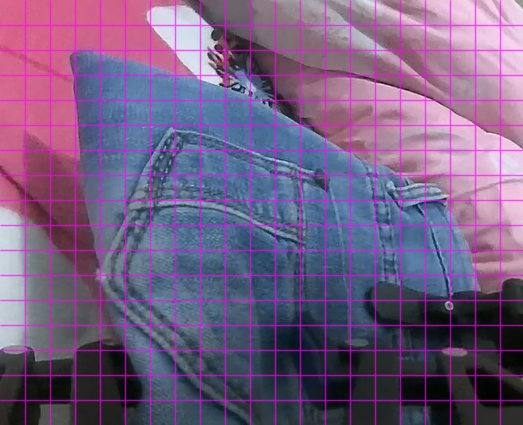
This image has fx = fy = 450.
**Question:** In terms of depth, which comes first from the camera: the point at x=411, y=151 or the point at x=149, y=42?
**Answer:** The point at x=149, y=42.

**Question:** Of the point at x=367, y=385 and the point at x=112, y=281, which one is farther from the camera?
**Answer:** The point at x=112, y=281.

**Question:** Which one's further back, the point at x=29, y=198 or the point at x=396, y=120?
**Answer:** The point at x=396, y=120.

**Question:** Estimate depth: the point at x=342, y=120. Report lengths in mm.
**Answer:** 419 millimeters.

